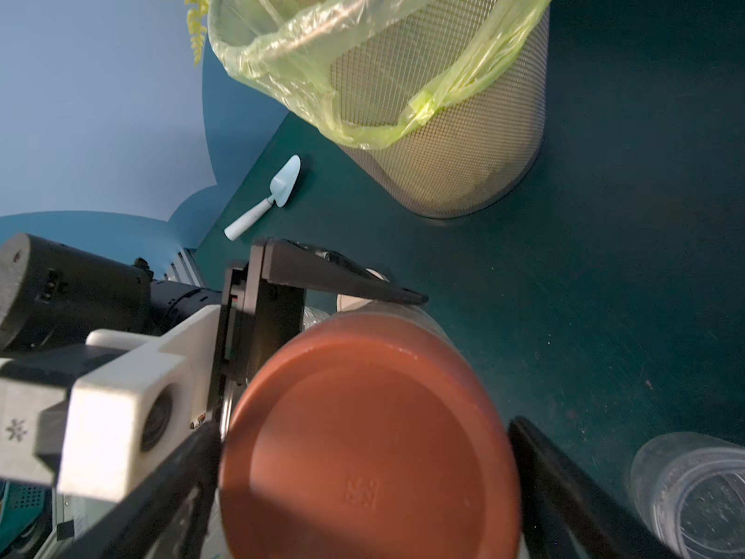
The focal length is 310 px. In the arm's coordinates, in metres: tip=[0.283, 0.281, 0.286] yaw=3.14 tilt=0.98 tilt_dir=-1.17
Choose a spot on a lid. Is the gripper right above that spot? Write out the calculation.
Lid: pixel (366, 450)
Where the gripper would land: (356, 442)
Error right in the picture ≈ 0.011 m
Error up in the picture ≈ 0.000 m
Picture right, in the arm's axes = (cos(yaw), sin(yaw)) = (cos(3.14), sin(3.14)) = (-1.000, 0.002)
Picture up, in the arm's axes = (-sin(yaw), cos(yaw)) = (-0.002, -1.000)
Move = error right · picture right + error up · picture up = 0.011 · (-1.000, 0.002) + 0.000 · (-0.002, -1.000) = (-0.011, 0.000) m
Target = tip + move = (0.283, 0.281) + (-0.011, 0.000) = (0.272, 0.281) m
Distance to move = √((-0.011)² + 0.000²) = 0.011 m
Lined up (within 0.02 m)? 0.011 < 0.02, so yes
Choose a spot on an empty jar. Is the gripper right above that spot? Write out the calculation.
Empty jar: pixel (720, 493)
Where the gripper would land: (356, 442)
Error right in the picture ≈ 0.142 m
Error up in the picture ≈ -0.042 m
Picture right, in the arm's axes = (cos(yaw), sin(yaw)) = (cos(3.14), sin(3.14)) = (-1.000, 0.002)
Picture up, in the arm's axes = (-sin(yaw), cos(yaw)) = (-0.002, -1.000)
Move = error right · picture right + error up · picture up = 0.142 · (-1.000, 0.002) + (-0.042) · (-0.002, -1.000) = (-0.142, 0.042) m
Target = tip + move = (0.283, 0.281) + (-0.142, 0.042) = (0.141, 0.323) m
Distance to move = √((-0.142)² + 0.042²) = 0.148 m
Lined up (within 0.02 m)? 0.148 ≥ 0.02, so no
